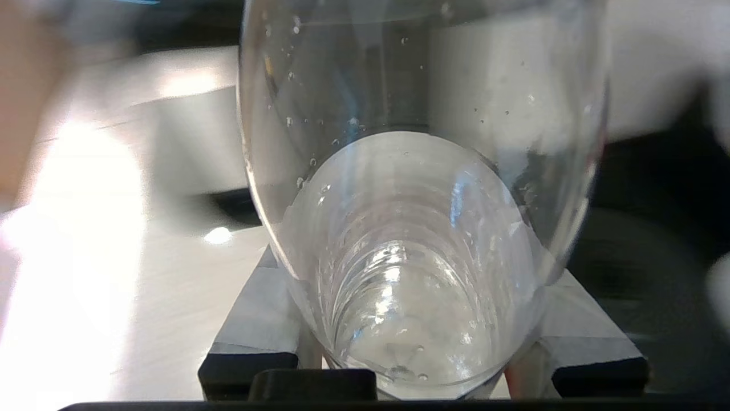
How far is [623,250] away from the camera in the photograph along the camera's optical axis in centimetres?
28.1

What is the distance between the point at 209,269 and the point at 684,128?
0.429 meters

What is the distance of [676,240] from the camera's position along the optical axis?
0.932 feet

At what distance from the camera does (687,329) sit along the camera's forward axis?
0.248m

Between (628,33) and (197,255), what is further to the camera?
(628,33)

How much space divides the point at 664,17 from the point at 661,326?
441 millimetres

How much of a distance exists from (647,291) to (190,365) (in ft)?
1.148

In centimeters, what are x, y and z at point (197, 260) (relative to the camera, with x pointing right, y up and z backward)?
(-15.8, -4.8, -34.7)

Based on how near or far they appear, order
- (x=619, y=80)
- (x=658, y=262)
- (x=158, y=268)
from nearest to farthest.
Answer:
(x=658, y=262) → (x=158, y=268) → (x=619, y=80)

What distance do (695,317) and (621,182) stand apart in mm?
128

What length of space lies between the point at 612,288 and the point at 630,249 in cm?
4.0

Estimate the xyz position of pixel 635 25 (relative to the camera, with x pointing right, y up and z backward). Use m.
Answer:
(0.352, 0.238, -0.475)

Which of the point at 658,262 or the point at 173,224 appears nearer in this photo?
the point at 658,262

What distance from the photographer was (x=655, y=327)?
0.250 m

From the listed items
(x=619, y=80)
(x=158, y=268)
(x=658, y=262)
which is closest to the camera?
(x=658, y=262)

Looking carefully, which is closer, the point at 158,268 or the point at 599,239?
the point at 599,239

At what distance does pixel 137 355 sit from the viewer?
0.303 metres

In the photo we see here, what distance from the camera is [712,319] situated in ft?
0.825

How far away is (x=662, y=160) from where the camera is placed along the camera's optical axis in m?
0.320

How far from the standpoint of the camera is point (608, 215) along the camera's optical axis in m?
0.301

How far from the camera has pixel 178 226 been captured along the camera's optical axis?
1.215 feet

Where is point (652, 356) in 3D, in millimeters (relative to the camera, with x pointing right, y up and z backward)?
(191, -97, -241)
